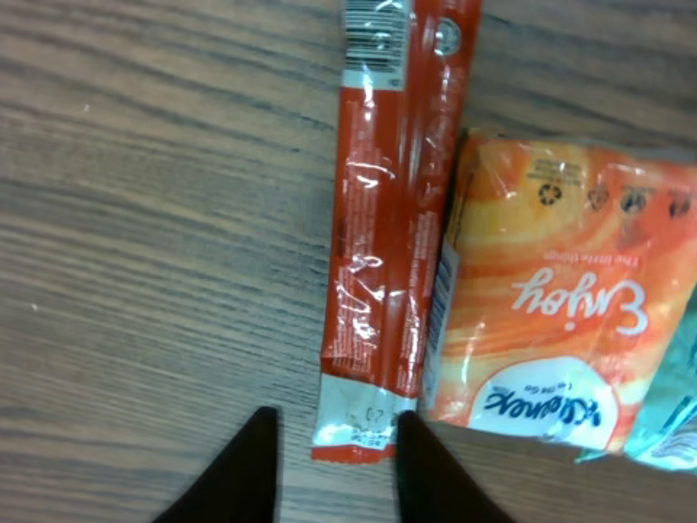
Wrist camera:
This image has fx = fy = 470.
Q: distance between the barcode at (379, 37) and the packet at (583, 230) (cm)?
About 5.7 centimetres.
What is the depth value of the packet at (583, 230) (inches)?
About 3.8 inches.
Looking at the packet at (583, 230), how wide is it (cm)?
Around 5.4 centimetres across.
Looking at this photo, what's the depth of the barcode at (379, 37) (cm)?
Approximately 9.2 centimetres.
